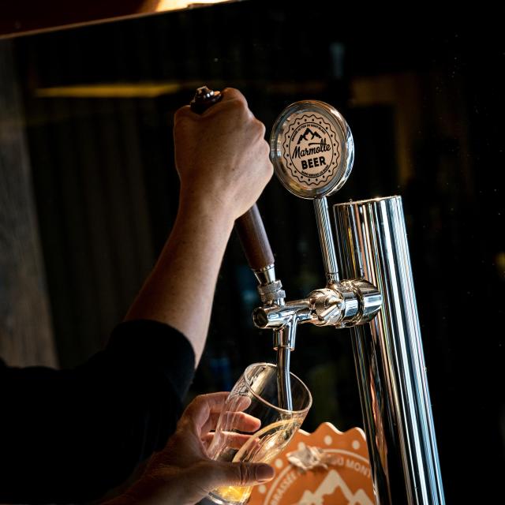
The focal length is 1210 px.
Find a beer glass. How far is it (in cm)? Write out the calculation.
Position in the image: (256, 424)
Edges: (216, 502), (276, 368)
Span in pixels = sqrt((276 - 216)^2 + (502 - 368)^2) = 147 px
True span ≈ 14.3 cm
Distance = focal length * true span / span in pixels = 1210 * 14.3 / 147 = 117.7 cm
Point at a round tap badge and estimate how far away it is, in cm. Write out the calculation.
Position in the image: (312, 149)
Edges: (305, 100), (317, 196)
Span in pixels = sqrt((317 - 305)^2 + (196 - 100)^2) = 97 px
True span ≈ 9.8 cm
Distance = focal length * true span / span in pixels = 1210 * 9.8 / 97 = 122.2 cm
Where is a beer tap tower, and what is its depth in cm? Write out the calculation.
Position in the image: (353, 298)
Edges: (286, 109), (422, 503)
Span in pixels = sqrt((422 - 286)^2 + (503 - 109)^2) = 417 px
True span ≈ 41.6 cm
Distance = focal length * true span / span in pixels = 1210 * 41.6 / 417 = 120.7 cm
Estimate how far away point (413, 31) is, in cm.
130.8
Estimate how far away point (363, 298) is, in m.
1.17
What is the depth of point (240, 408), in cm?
116.0
